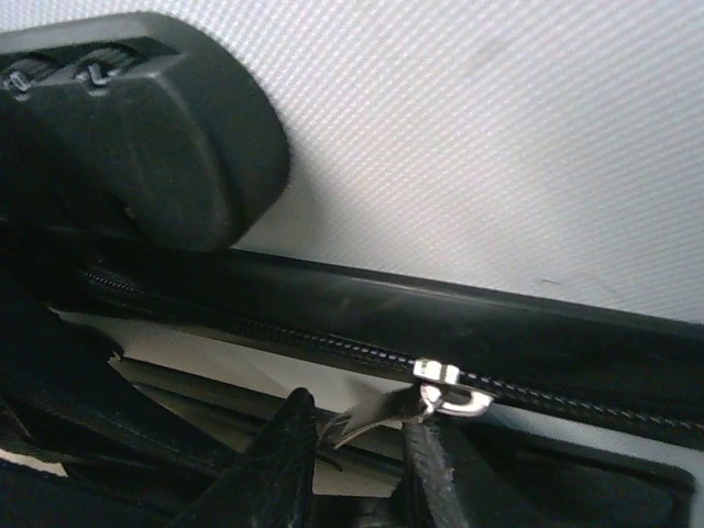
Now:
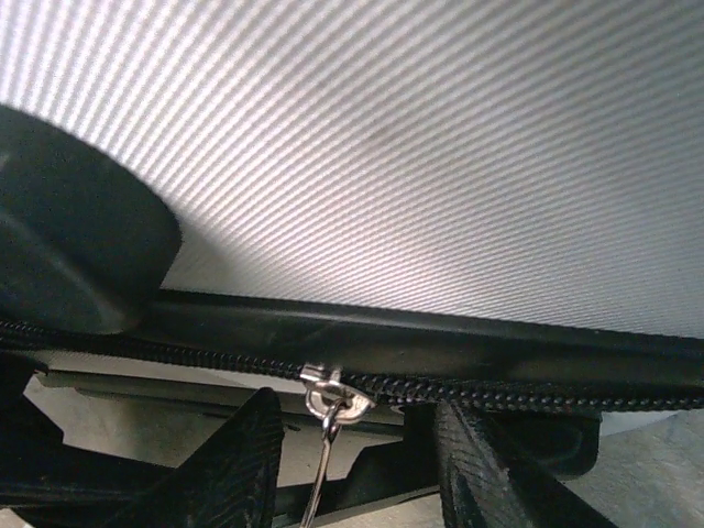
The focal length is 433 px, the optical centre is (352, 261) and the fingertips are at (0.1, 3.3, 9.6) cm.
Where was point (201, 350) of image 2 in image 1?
[269, 320]
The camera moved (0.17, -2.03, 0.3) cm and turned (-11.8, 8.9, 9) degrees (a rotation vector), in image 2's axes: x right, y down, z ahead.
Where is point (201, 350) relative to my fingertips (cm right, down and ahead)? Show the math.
Match in image 1: (269, 320)
Lens distortion: small
Without the rotation = (269, 320) rotated by (11.8, -8.9, -9) degrees = (201, 249)
Parallax in y = 249 - 350 = -101 px
Pixels from centre = 249 - 261 = -12 px
Depth = (focal length × move down - pixels from centre × move ahead) / parallax = (433 × (-2.03) - (-12) × 0.3) / (-101) = (-878.99 - (-3.6)) / (-101) = -875.39 / (-101) = 8.7 cm
Right of the camera = (x - centre x) × depth / focal length = (201 - 352) × 8.7 / 433 = -3.0 cm
Down from the camera = (y - centre y) × depth / focal length = (350 - 261) × 8.7 / 433 = 1.8 cm
Offset = (right, down, depth) - fingertips = (-3.0, 1.8, 8.7) - (0.1, 3.3, 9.6) = (-3.1, -1.5, -0.9) cm
If I closed now, would that point be between the fingertips? maybe
